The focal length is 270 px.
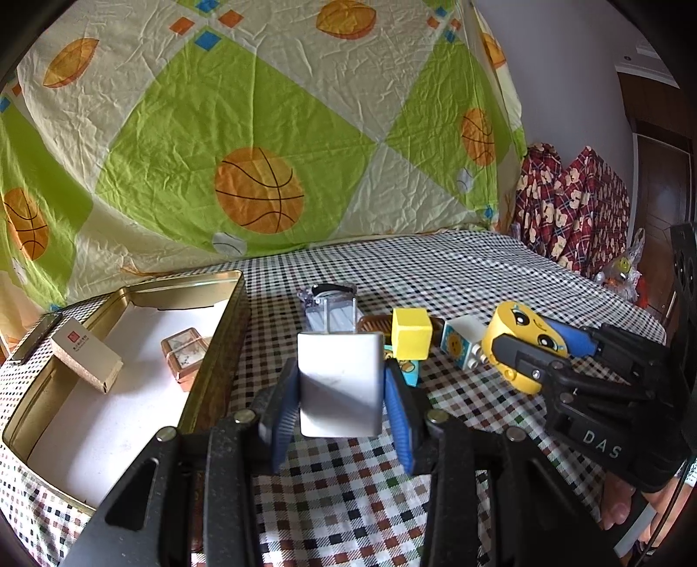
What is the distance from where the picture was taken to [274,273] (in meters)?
0.421

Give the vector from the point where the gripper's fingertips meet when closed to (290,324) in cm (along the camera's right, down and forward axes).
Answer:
(-5.5, -0.6, 15.9)

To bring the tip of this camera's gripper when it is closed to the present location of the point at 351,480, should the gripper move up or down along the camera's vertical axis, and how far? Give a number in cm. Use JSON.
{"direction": "down", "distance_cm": 7.4}

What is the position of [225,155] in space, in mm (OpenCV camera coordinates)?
(-189, -235, 362)

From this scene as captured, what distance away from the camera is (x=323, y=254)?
19.43 inches

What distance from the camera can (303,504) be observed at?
117 mm

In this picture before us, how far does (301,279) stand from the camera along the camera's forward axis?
0.397 m

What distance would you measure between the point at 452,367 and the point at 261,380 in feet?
0.548

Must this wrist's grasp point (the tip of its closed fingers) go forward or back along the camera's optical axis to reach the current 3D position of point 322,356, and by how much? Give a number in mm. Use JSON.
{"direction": "back", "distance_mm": 22}

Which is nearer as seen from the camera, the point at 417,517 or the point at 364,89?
the point at 417,517

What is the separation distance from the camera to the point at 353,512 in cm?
11.3

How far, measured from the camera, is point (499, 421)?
0.518ft

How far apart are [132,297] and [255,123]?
332mm

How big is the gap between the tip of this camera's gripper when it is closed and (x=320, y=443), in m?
0.069

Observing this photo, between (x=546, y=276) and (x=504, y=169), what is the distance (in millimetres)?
444

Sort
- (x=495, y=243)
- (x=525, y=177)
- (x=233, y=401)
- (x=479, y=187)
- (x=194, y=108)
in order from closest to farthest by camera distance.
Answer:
1. (x=233, y=401)
2. (x=194, y=108)
3. (x=495, y=243)
4. (x=479, y=187)
5. (x=525, y=177)

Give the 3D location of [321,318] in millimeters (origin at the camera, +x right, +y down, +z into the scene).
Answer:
(-19, 19, 256)

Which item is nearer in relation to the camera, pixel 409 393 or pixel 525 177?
pixel 409 393

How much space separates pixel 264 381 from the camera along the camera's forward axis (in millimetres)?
211

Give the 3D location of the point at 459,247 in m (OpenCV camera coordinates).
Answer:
(0.247, -0.105, 0.509)

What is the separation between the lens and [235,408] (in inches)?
7.16

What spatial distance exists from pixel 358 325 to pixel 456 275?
25.3 centimetres

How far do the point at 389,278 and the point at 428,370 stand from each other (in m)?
0.196

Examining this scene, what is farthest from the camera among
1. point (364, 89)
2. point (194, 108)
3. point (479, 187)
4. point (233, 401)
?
point (479, 187)

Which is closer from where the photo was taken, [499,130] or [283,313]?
[283,313]

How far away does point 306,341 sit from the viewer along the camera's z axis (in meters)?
0.108

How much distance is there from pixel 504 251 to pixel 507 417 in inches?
18.31
